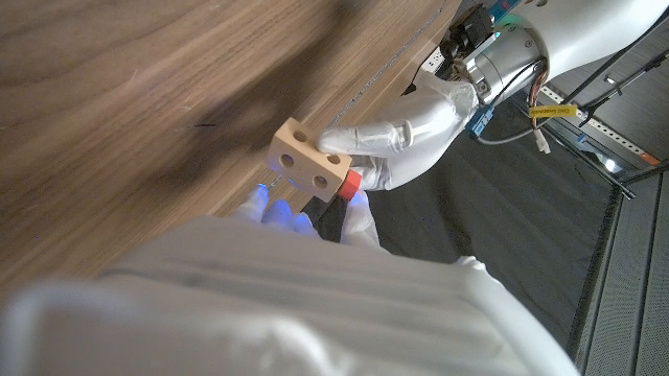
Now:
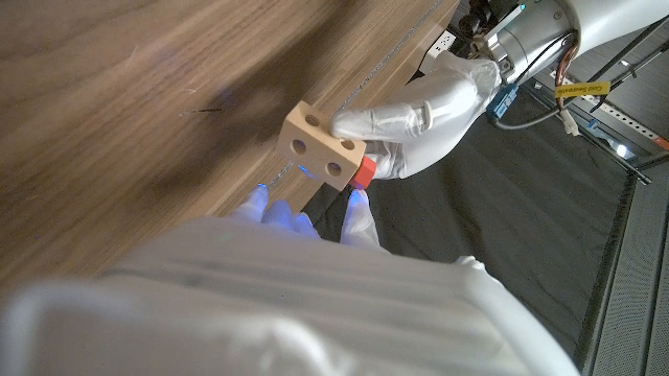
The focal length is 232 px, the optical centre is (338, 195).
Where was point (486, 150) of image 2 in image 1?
[477, 162]
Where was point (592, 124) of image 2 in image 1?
[581, 138]
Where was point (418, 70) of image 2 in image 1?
[412, 84]
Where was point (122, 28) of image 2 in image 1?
[124, 55]
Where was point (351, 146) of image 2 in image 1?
[337, 161]
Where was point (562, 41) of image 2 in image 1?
[534, 67]
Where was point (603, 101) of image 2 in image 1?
[591, 117]
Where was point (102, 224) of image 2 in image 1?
[98, 231]
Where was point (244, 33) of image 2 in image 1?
[238, 56]
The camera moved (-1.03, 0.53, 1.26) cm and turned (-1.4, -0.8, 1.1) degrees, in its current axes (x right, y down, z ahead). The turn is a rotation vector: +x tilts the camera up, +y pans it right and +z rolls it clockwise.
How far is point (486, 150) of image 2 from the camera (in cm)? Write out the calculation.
Match in image 1: (477, 162)
Lens distortion: small
Corrected for the turn = (477, 162) rotated by (1.4, 0.8, -1.1) degrees = (481, 153)
Shift in x = 481 - 486 = -5 px, too small to triangulate
Depth by eye: about 80.7 cm
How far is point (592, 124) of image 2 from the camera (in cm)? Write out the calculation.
Match in image 1: (581, 138)
Lens distortion: small
Corrected for the turn = (581, 138) rotated by (1.4, 0.8, -1.1) degrees = (588, 126)
Shift in x = 588 - 592 = -4 px, too small to triangulate
Depth by eye: about 168.1 cm
